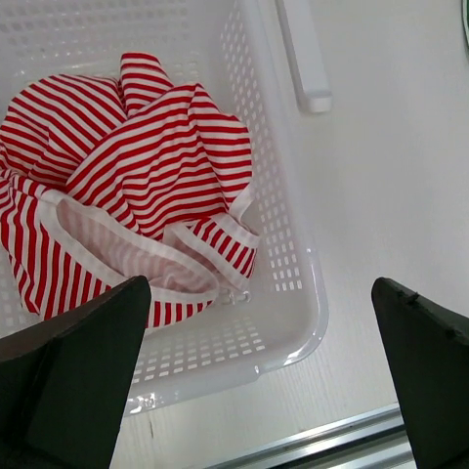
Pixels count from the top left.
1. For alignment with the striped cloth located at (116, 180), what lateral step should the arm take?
11.9 cm left
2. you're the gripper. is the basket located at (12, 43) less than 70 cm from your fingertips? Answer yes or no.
Yes
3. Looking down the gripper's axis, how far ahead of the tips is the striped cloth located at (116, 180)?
Roughly 14.5 cm
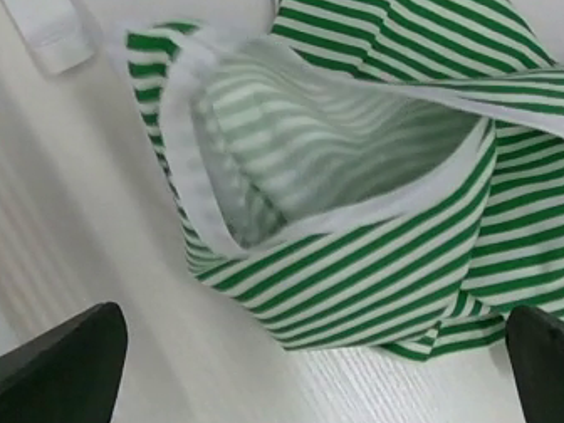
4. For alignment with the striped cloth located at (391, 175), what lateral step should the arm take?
2.9 cm right
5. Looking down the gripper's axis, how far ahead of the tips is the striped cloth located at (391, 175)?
Roughly 13.4 cm
